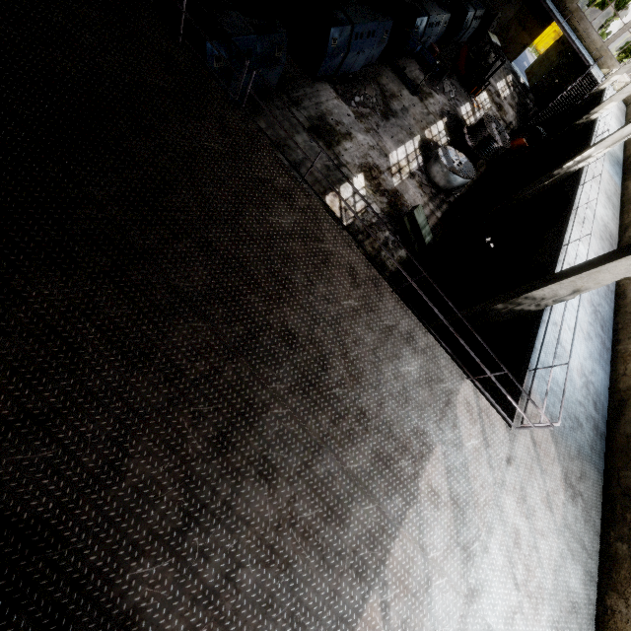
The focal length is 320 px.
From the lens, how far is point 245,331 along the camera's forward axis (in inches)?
137

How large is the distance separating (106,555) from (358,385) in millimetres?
2804

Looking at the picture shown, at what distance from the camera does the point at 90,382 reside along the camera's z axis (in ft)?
8.75

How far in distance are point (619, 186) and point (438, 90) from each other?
1074cm

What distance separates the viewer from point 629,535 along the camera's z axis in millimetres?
5098

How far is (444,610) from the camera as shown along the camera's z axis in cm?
354

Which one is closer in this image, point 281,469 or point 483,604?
point 281,469

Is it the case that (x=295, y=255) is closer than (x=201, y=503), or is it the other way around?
(x=201, y=503)

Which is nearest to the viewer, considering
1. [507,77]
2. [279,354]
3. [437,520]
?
[279,354]

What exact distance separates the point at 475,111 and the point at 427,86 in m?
4.60

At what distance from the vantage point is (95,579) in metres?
2.30

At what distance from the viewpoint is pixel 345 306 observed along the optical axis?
14.1ft

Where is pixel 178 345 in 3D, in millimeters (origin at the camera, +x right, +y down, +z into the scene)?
(-1344, 296, 3105)

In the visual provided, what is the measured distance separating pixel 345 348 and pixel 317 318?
53 cm

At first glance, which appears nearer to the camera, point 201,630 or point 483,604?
point 201,630

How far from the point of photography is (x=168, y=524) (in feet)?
8.55

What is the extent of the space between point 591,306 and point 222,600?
1039cm

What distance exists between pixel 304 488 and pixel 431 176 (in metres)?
14.8

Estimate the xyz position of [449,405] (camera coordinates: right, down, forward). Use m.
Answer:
(1.97, 1.33, 4.64)

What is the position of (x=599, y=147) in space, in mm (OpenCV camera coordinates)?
(10938, -6465, 12133)

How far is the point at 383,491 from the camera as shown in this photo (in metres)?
3.66

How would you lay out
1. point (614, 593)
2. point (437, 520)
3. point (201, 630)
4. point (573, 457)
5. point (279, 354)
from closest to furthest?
point (201, 630)
point (279, 354)
point (437, 520)
point (614, 593)
point (573, 457)

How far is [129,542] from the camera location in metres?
2.46
